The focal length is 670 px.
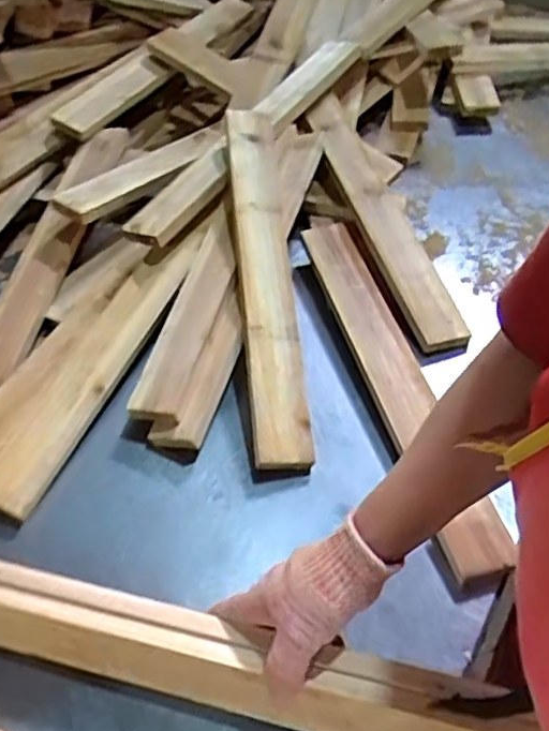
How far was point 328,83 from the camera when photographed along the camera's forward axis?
1.067 m

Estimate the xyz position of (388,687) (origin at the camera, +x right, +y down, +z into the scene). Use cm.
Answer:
(8.6, 24.3, 50.1)

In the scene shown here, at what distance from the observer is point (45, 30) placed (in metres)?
1.157

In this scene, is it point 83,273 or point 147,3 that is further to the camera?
point 147,3

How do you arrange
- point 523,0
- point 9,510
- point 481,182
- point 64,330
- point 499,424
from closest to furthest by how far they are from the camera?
point 499,424 → point 9,510 → point 64,330 → point 481,182 → point 523,0

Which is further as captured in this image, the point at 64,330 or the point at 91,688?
the point at 64,330

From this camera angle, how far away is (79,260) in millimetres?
1017

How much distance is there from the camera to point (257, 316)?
2.554 ft

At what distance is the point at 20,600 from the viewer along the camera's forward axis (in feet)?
1.869

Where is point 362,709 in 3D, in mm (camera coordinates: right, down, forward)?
(67, 260, 503)

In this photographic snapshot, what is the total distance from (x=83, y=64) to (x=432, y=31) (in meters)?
0.664

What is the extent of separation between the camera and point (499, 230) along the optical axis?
3.295 ft

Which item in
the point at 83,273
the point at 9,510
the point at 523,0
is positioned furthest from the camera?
the point at 523,0

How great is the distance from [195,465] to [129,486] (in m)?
0.075

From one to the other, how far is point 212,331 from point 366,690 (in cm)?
43.0

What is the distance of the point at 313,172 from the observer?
3.176 ft

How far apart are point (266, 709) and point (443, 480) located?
23.1cm

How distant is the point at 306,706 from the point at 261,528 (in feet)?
0.639

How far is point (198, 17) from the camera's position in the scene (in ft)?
3.980

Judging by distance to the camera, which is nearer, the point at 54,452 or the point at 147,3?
the point at 54,452

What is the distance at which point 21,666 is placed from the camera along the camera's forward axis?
585mm

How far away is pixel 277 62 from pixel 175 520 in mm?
792

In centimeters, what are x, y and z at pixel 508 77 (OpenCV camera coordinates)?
(44.0, -54.1, 129.4)
